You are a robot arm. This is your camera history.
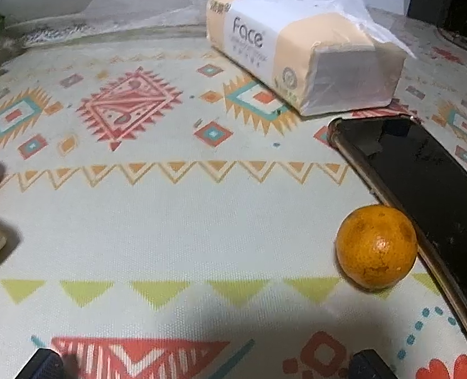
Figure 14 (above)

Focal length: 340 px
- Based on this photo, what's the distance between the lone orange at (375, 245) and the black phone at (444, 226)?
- about 61 millimetres
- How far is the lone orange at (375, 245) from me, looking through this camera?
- about 114 millimetres
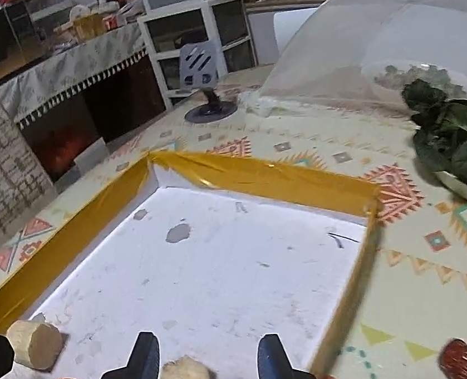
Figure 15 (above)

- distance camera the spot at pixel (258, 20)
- about 1466 millimetres
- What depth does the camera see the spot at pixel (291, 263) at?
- about 239 millimetres
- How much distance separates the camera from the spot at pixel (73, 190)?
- about 413 millimetres
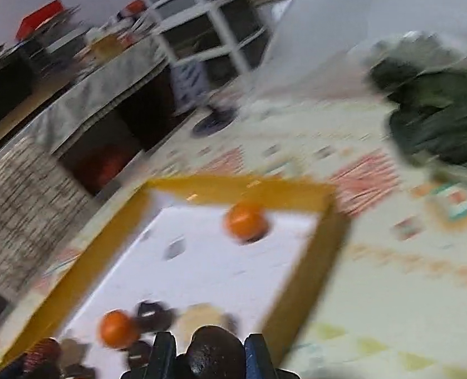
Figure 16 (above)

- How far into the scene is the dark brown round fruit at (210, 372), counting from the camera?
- about 98 millimetres
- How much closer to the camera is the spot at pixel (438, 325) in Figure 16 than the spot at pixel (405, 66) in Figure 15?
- 272 millimetres
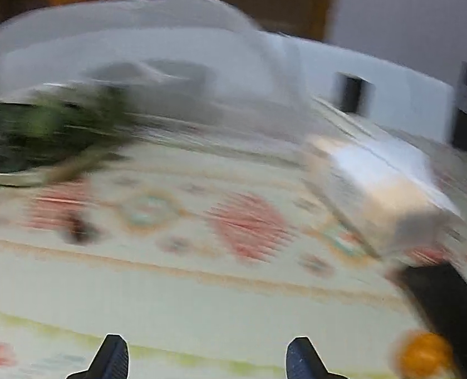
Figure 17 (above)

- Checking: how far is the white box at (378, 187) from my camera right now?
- about 278 millimetres
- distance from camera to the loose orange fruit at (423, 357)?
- about 165 millimetres
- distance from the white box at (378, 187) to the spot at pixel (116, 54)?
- about 442 millimetres
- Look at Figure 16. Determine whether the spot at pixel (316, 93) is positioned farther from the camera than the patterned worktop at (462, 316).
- yes
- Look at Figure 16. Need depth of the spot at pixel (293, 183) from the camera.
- about 271 millimetres
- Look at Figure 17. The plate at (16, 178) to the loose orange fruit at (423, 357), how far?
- about 394 millimetres
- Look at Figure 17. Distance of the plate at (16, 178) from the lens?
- about 313 millimetres
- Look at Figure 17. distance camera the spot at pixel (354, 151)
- about 330 millimetres
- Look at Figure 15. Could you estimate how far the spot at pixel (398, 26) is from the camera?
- about 416 millimetres
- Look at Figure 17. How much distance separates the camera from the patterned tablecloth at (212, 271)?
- about 247 millimetres
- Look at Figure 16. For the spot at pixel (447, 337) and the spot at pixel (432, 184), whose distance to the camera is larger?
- the spot at pixel (432, 184)
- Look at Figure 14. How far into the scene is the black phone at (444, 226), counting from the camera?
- about 144 millimetres
